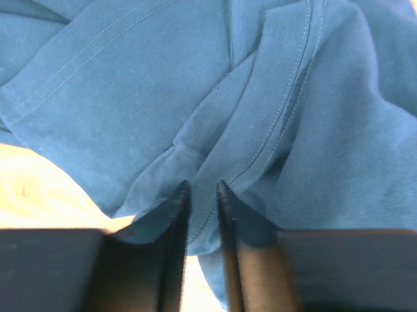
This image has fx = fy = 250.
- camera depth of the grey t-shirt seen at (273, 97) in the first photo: 139 millimeters.
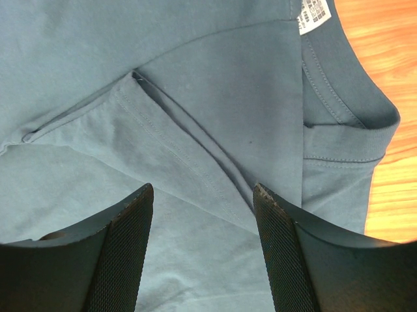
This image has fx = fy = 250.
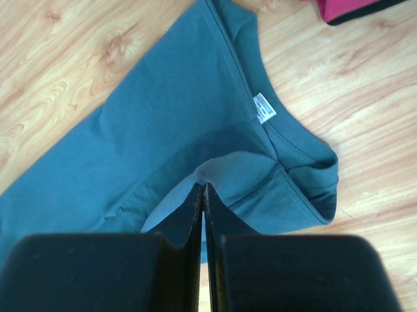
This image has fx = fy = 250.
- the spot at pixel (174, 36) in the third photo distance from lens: 233 millimeters.
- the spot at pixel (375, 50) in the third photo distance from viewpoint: 215 millimeters.
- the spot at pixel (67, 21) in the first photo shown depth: 143 millimeters.
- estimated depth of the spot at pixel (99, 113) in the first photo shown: 159 millimeters.
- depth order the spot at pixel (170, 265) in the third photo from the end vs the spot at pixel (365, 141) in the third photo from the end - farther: The spot at pixel (365, 141) in the third photo from the end.
